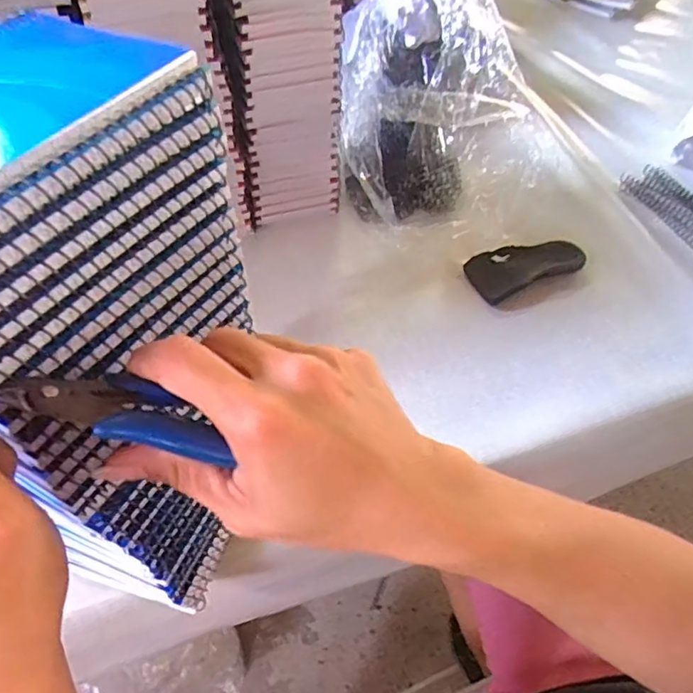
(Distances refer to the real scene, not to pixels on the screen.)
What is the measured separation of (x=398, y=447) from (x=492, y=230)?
42.0 cm

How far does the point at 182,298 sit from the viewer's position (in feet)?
0.85

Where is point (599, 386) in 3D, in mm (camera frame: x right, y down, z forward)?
(217, 35, 480)

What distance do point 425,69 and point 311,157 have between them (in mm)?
179

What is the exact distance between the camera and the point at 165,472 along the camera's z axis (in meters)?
0.21

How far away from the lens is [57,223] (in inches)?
7.34

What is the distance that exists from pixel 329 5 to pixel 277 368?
1.285 ft

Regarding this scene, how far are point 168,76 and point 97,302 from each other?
3.54 inches

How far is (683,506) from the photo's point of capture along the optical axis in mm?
1208

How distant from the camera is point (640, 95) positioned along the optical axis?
779 mm

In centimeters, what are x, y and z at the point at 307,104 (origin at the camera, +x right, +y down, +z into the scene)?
(-3.5, -22.2, 52.9)

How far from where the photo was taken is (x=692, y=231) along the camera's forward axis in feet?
1.97

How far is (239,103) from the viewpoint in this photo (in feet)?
1.65

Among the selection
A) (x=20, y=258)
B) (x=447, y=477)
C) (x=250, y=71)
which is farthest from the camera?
(x=250, y=71)

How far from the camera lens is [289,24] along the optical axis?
0.47 meters

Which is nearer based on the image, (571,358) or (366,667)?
(571,358)

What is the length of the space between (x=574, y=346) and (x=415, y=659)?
82.0cm

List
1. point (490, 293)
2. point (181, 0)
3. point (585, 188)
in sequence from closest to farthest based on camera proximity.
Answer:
point (181, 0), point (490, 293), point (585, 188)

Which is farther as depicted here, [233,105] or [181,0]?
[233,105]

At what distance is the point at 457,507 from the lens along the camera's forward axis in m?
0.22

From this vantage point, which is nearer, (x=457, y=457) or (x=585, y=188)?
(x=457, y=457)

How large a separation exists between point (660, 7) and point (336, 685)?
1.35 meters

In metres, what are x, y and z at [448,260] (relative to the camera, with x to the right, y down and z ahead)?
(0.102, -0.086, 0.563)
